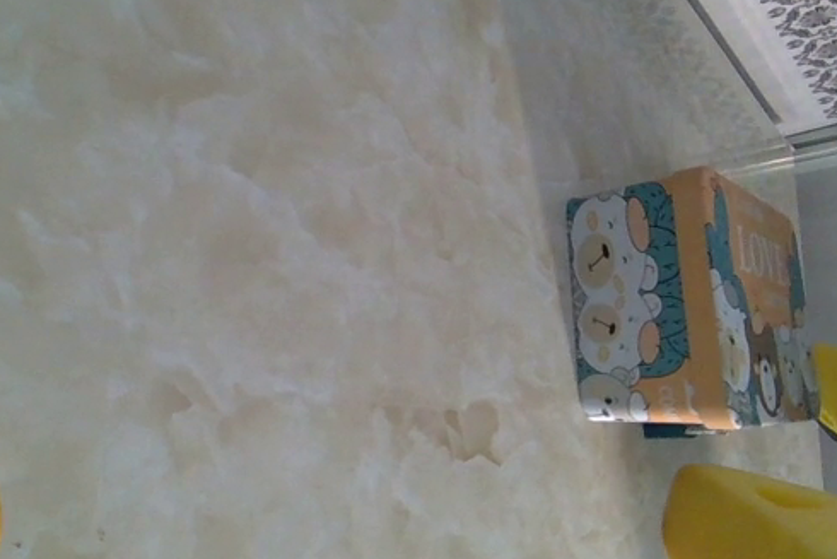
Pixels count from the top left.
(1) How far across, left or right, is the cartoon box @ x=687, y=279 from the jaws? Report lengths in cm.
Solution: Roughly 17.5 cm to the right.
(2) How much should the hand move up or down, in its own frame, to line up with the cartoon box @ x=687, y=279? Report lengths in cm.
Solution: Move 8.4 cm down.
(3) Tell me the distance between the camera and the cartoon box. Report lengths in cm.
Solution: It's about 32.7 cm away.
